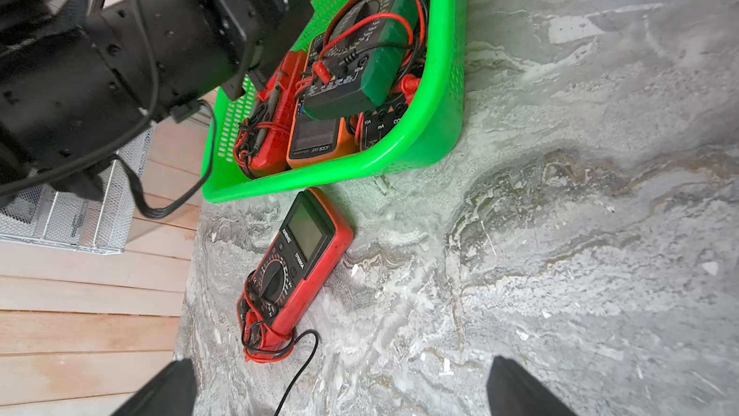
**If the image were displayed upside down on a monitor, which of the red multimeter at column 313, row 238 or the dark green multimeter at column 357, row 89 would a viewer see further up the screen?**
the red multimeter

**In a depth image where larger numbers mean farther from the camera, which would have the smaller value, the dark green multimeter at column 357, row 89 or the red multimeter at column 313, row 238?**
the dark green multimeter

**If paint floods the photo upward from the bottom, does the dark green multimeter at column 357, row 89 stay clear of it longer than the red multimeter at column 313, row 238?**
yes

